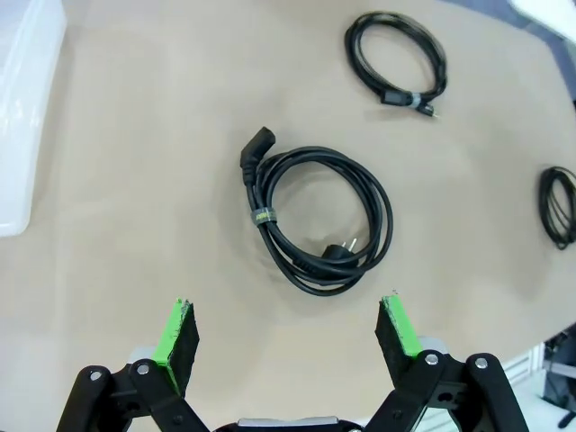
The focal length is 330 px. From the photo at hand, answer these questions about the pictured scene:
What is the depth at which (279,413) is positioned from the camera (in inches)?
12.12

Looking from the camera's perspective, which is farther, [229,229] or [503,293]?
[503,293]

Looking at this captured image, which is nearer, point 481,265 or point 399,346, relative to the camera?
point 399,346

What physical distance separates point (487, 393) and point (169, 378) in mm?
103

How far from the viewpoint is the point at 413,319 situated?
34.6 cm

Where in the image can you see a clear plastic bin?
(22, 108)

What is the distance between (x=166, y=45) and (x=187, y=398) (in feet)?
1.303

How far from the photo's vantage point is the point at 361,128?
0.362 m

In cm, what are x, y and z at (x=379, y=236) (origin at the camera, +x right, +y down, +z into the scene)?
(9.8, 1.4, 33.3)

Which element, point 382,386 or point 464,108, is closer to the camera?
point 382,386

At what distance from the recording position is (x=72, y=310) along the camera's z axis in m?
0.281

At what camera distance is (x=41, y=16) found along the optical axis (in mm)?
289

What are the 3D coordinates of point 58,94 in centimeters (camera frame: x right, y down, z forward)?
(-27.1, -15.4, 30.1)

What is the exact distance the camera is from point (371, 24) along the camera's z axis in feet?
1.240

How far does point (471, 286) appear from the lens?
1.200 ft

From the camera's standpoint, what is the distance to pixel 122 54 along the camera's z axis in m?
0.320

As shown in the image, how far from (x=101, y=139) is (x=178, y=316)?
271mm

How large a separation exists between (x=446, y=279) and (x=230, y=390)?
27.8 centimetres
